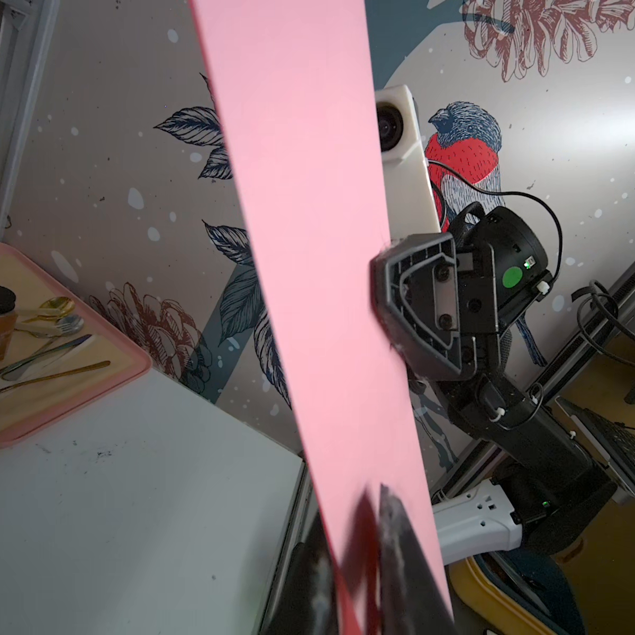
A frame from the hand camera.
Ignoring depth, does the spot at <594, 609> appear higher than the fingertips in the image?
no
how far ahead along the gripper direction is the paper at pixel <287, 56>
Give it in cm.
around 1.6 cm
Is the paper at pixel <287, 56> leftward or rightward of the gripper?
left
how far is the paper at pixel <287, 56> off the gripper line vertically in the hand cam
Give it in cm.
up: 9.8 cm
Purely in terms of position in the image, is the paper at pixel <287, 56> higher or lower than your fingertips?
higher
